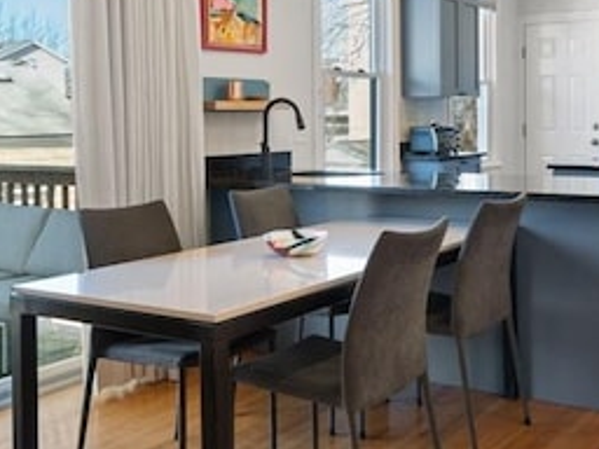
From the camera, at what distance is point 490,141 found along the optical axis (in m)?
7.69

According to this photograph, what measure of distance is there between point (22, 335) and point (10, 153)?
1.62 metres

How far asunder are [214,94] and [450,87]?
2.33 meters

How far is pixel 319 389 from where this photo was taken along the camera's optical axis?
8.13ft

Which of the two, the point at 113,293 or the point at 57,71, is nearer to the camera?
the point at 113,293

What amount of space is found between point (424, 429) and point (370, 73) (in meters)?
3.26

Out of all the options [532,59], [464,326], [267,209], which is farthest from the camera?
[532,59]

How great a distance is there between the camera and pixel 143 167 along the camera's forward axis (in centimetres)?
409

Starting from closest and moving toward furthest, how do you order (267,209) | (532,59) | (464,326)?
(464,326)
(267,209)
(532,59)

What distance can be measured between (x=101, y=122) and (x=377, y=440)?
182cm

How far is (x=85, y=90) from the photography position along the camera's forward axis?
379 centimetres

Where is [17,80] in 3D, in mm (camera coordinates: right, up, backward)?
(-1268, 666, -3971)

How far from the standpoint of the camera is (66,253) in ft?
13.6

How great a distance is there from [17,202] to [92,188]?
0.41m

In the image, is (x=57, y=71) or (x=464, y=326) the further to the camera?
(x=57, y=71)

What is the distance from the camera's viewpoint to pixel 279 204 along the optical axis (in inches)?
153

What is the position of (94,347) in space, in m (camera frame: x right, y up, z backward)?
(-0.68, -0.41, -3.05)

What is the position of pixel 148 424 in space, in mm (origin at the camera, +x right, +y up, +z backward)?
(-594, -796, -3638)

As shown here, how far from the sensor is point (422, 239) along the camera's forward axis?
7.91 feet

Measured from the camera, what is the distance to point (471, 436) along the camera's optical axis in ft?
10.0

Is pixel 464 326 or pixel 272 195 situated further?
pixel 272 195

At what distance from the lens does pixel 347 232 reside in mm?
3466

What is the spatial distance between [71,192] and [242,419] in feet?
4.53
